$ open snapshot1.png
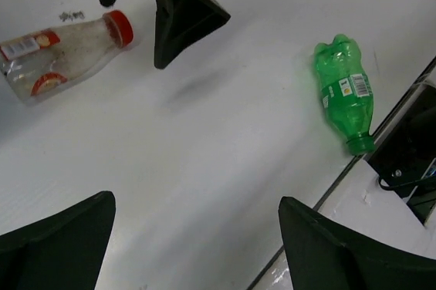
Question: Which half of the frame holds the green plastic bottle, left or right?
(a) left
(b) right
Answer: (b)

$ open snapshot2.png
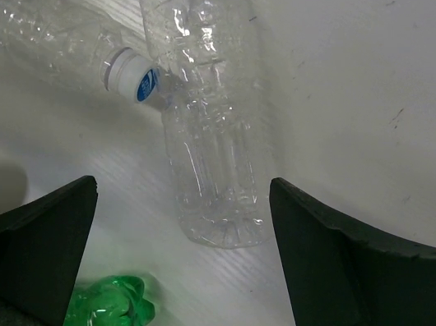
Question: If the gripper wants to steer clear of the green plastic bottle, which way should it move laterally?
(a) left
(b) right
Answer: (b)

